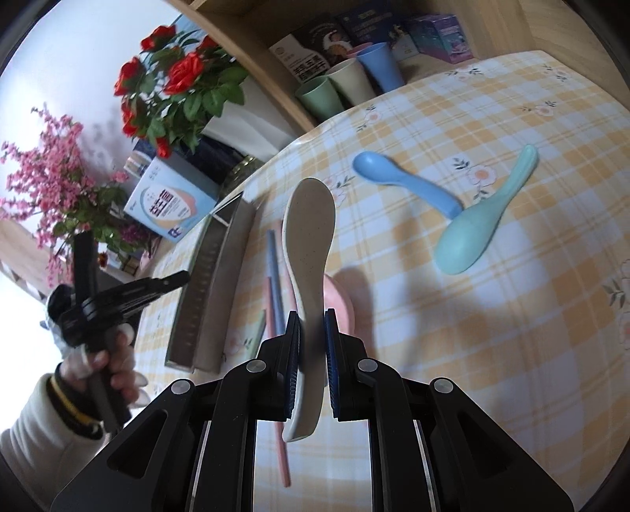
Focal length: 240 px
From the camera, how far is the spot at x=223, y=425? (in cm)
4.8 cm
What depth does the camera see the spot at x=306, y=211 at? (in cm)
12.0 cm
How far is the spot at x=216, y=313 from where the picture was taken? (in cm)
28.3 cm
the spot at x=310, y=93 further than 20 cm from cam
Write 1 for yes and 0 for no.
1
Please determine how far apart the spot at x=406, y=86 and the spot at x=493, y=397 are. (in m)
0.453 m
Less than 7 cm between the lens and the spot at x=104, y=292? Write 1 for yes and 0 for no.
0
